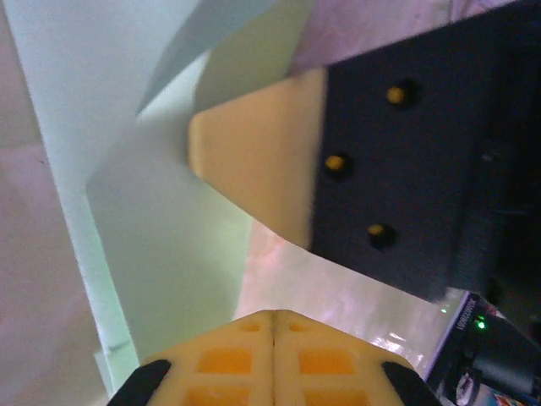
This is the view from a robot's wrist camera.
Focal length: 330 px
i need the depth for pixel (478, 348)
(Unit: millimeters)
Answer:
320 millimeters
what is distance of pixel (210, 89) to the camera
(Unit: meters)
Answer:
0.091 meters
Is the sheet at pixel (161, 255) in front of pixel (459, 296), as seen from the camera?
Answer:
Yes
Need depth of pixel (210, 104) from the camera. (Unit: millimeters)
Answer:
91 millimeters
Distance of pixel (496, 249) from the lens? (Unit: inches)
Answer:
2.9 inches
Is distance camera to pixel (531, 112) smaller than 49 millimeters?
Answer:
No
